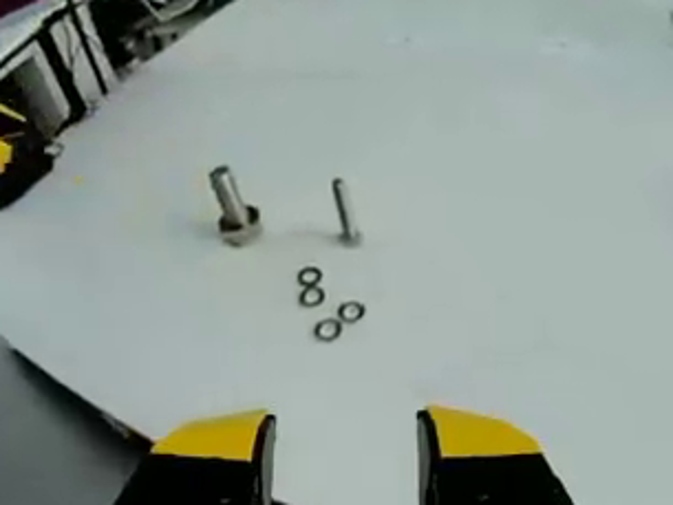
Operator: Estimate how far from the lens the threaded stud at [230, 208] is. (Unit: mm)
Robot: approximately 369mm
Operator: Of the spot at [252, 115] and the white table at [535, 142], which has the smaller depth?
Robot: the white table at [535, 142]
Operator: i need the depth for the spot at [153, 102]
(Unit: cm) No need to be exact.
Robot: approximately 64cm
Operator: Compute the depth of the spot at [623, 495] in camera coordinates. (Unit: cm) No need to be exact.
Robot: approximately 20cm
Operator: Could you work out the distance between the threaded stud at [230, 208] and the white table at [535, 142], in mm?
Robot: approximately 289mm
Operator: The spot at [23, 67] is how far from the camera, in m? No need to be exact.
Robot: approximately 1.76m
